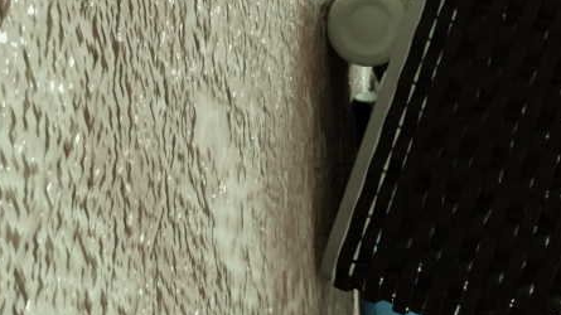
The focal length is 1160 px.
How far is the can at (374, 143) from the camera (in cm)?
88.4
